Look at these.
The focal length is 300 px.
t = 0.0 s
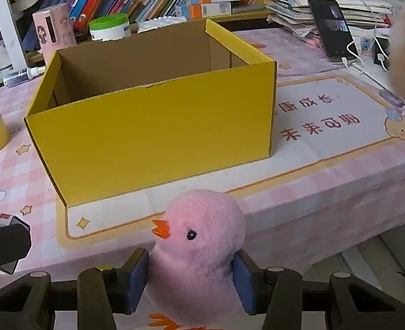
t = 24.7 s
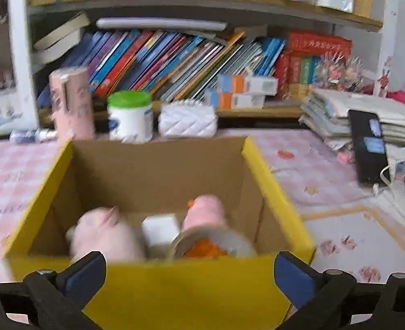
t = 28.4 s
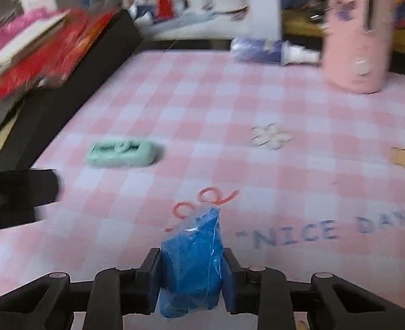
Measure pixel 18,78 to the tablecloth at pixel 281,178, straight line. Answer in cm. Close to 35.7 centimetres.
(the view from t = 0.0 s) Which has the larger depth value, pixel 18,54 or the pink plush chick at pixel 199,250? That's pixel 18,54.
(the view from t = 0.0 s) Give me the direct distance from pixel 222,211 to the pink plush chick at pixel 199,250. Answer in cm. That's roughly 2.0 centimetres.
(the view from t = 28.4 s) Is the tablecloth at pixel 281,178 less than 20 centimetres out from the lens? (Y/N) N.
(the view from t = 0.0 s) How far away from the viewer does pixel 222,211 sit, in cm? 13.1 centimetres or so.
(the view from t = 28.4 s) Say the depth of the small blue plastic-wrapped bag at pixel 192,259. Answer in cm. The small blue plastic-wrapped bag at pixel 192,259 sits about 12.1 centimetres away.
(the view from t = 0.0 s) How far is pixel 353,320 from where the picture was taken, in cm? Approximately 6.0 centimetres.
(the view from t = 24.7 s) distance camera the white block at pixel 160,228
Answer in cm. The depth is 37.2 centimetres.
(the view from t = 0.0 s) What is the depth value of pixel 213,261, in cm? The depth is 12.2 centimetres.
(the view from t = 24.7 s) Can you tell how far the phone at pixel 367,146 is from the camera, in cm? About 54.1 centimetres from the camera.
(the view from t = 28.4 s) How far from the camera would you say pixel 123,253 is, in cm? 22.1 centimetres from the camera.
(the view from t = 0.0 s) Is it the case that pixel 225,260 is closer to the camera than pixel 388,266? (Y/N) Y.
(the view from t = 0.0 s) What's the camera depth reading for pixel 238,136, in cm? I'd estimate 32.1 centimetres.
